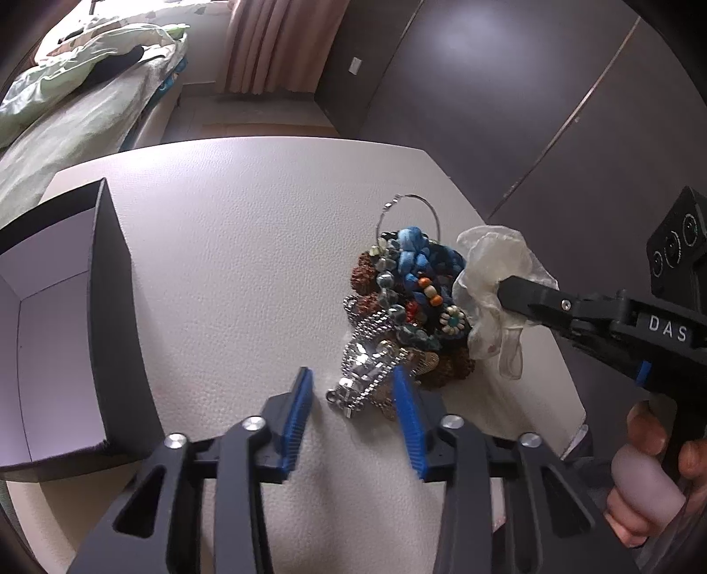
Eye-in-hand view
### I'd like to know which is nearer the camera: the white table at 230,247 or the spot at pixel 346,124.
The white table at 230,247, I think.

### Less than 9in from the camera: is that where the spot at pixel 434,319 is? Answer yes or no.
Yes

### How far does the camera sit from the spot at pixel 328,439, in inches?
Looks like 4.4in.

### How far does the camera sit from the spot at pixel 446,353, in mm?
About 139mm from the camera.

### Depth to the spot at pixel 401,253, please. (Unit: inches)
Roughly 5.7in.

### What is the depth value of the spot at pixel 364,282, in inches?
5.9in or so.

